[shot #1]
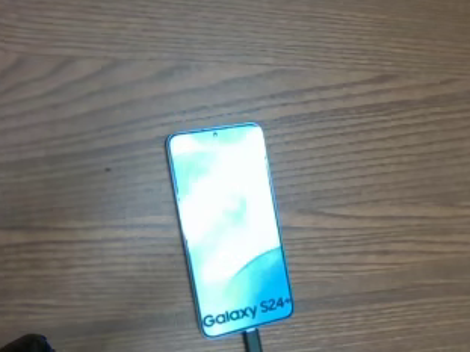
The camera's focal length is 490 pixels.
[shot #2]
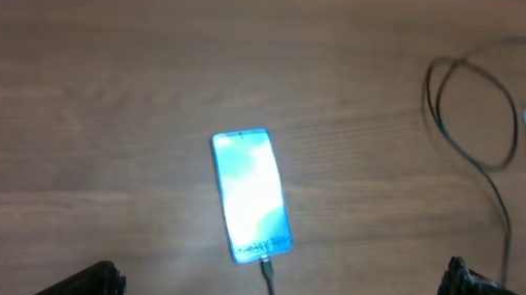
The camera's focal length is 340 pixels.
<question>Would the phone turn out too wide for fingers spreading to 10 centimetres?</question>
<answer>no</answer>
